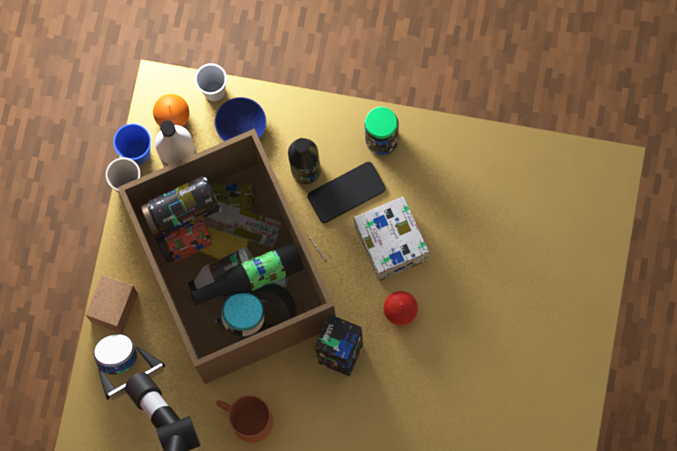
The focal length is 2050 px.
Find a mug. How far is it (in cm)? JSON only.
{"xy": [249, 418], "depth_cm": 423.3}
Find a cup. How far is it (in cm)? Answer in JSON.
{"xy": [122, 173], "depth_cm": 432.8}
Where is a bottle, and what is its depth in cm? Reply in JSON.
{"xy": [252, 274], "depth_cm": 414.4}
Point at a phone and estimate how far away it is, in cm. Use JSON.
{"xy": [346, 192], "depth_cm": 433.5}
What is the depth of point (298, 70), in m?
5.081
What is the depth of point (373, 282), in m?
4.296
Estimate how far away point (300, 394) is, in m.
4.246
